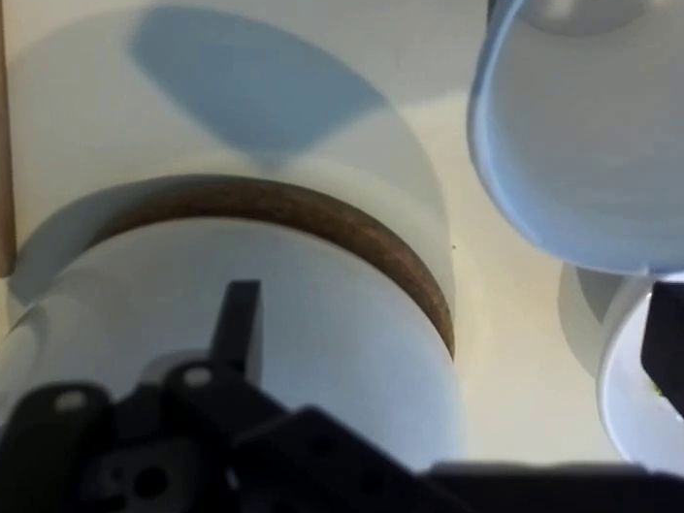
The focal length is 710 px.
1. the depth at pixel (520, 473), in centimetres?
9.8 centimetres.
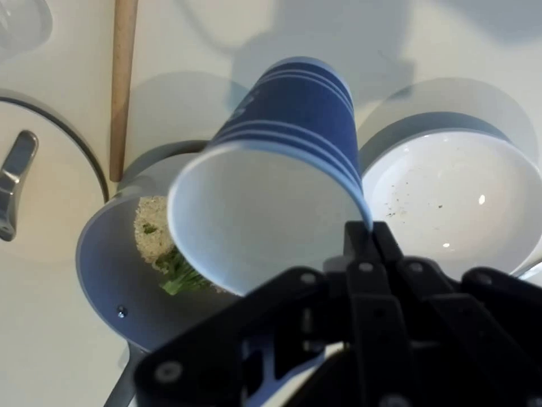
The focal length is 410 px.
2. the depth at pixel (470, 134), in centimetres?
33.5 centimetres.
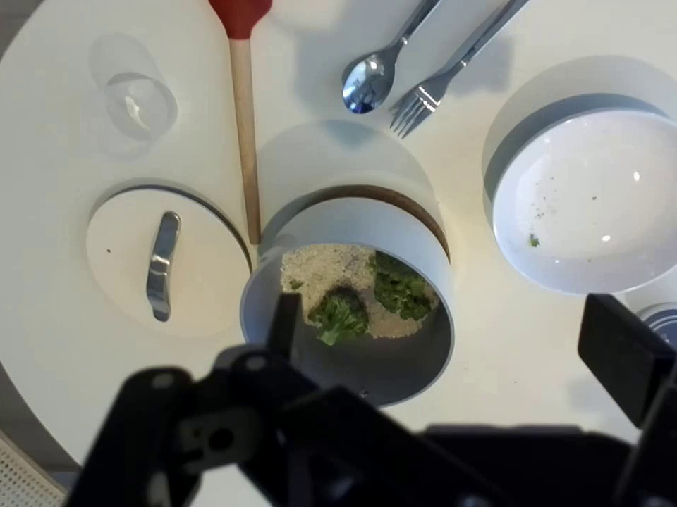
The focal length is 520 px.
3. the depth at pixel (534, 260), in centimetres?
50.6 centimetres.
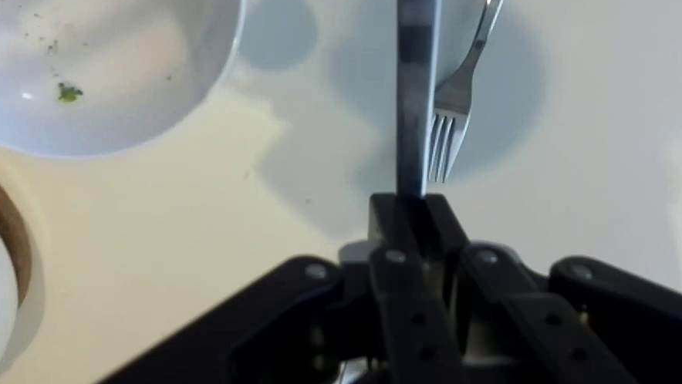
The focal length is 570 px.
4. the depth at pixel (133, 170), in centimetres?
34.6 centimetres.
